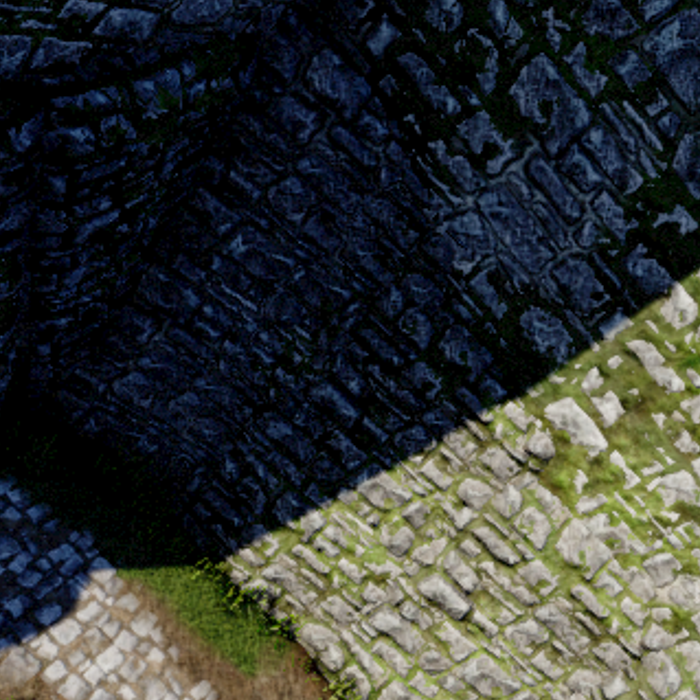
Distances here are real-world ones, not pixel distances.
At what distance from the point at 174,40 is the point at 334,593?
8434 mm

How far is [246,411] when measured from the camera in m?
11.5

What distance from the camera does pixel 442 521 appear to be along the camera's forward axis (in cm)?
1118

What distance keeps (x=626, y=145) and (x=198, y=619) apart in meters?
9.33

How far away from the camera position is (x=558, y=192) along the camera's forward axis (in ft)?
30.4

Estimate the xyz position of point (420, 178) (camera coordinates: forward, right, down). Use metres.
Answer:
(9.98, 1.06, -2.39)

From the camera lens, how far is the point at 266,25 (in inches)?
374

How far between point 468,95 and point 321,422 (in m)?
5.30

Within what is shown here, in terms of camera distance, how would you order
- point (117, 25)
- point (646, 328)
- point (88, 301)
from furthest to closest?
point (88, 301) → point (646, 328) → point (117, 25)

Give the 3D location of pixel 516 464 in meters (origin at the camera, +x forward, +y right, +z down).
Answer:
(10.62, 2.64, 1.80)

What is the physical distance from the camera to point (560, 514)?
35.2 feet

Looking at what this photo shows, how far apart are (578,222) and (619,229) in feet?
1.88

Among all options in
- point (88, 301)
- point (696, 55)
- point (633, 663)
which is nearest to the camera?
point (696, 55)

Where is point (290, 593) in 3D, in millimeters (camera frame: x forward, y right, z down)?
(12138, -904, 4148)

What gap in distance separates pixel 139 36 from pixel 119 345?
4.76 m

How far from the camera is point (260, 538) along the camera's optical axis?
11.8 metres

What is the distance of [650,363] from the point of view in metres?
9.47

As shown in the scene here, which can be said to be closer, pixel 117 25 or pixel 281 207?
pixel 117 25

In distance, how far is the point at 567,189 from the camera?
362 inches

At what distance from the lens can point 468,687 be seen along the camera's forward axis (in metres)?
11.7

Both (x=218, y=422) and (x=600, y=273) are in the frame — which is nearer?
(x=600, y=273)

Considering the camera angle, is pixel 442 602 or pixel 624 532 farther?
pixel 442 602

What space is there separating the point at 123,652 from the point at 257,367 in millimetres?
4363
